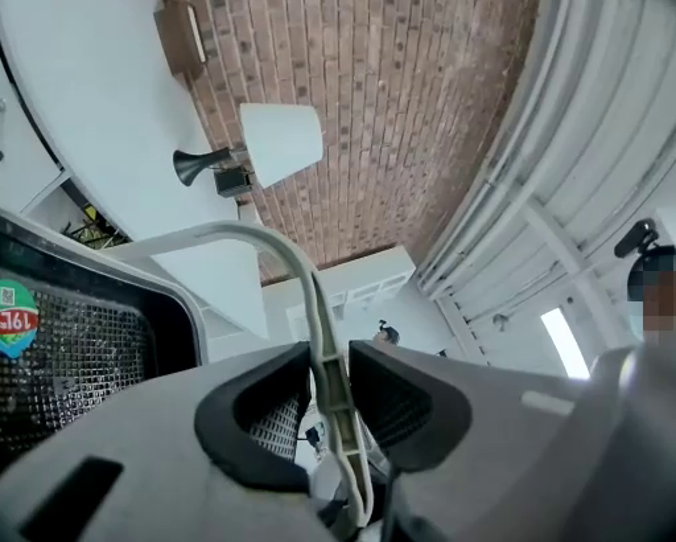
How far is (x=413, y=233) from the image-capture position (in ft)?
5.918

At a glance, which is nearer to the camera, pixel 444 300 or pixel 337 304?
pixel 337 304

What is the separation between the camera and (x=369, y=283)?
166.0 cm

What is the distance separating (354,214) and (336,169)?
1.323ft

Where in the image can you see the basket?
(52, 336)

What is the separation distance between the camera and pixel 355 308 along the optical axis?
2241 millimetres

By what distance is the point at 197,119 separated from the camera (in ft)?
1.808

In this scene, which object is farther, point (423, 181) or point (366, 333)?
point (366, 333)

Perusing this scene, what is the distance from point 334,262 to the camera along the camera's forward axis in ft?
5.868

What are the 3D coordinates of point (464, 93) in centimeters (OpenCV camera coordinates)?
(72.1, -95.6, 74.6)

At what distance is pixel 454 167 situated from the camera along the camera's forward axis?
122.5 centimetres

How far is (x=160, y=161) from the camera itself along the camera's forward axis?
1.162 ft

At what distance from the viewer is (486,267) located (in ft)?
6.860

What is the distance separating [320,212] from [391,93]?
78.2 cm

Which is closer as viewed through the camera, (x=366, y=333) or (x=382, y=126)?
(x=382, y=126)

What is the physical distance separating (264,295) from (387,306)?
1768 mm

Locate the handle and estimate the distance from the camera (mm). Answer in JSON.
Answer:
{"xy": [332, 373], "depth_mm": 102}

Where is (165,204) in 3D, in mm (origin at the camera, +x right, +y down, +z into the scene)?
(-429, -156, 379)

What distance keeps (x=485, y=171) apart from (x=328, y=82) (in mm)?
1440
